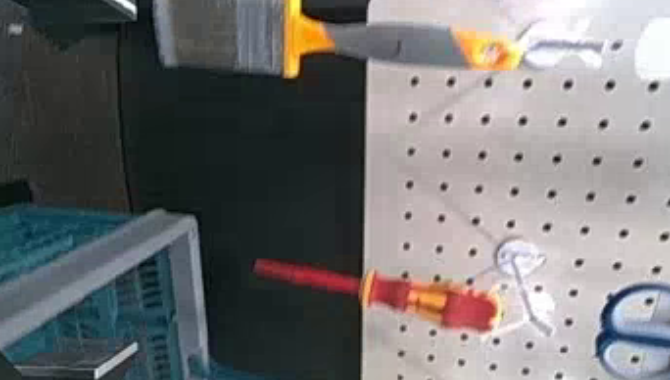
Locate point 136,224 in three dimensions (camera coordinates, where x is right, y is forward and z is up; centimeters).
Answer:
(-13.2, 28.6, -2.3)

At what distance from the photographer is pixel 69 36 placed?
0.382m

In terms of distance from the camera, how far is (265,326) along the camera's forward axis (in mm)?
469

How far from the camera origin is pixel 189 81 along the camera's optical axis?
1.345 ft

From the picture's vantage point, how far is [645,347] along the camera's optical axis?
26.4 centimetres

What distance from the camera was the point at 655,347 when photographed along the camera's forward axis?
26.2 cm

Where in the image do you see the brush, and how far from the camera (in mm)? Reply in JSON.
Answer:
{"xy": [300, 36], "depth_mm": 268}

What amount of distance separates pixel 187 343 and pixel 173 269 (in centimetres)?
6.4

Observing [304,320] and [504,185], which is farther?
[304,320]

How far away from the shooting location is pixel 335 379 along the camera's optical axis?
46.9cm

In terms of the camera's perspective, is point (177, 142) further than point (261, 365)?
No

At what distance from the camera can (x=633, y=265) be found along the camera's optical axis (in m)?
0.340

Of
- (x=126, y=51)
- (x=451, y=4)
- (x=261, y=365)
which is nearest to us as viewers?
(x=451, y=4)

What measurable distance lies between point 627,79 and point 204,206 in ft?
1.273

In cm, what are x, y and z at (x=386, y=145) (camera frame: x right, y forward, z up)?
(4.4, 36.2, 3.8)

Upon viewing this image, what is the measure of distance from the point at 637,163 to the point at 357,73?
0.233 meters

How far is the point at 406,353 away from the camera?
41.7 centimetres

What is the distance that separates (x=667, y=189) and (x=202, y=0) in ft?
1.191
